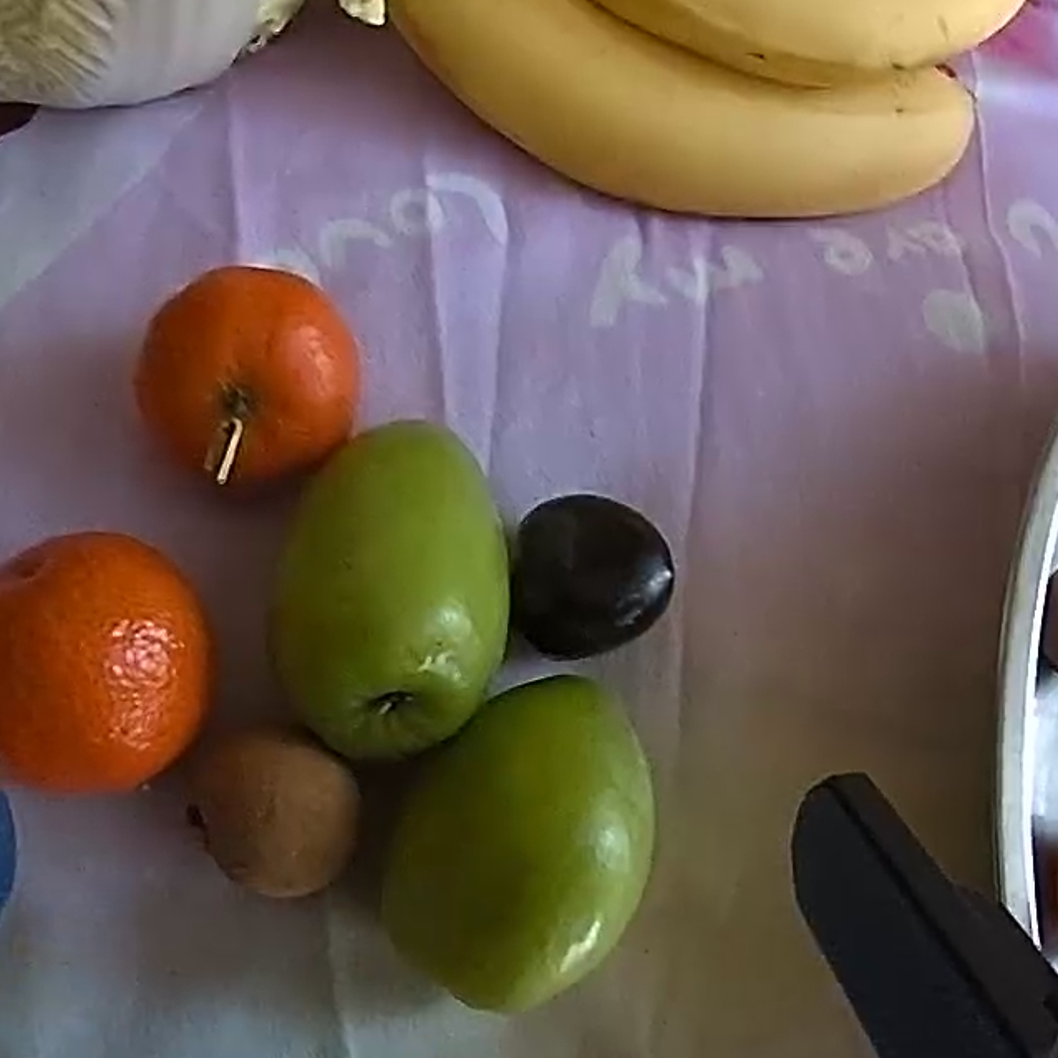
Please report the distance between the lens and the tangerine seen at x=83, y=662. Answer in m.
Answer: 0.133m
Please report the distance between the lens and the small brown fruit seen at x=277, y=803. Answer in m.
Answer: 0.140m
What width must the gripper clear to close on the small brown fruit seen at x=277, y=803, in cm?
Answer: 2.5cm
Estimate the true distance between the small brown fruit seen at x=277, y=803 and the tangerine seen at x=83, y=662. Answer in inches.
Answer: 1.3in
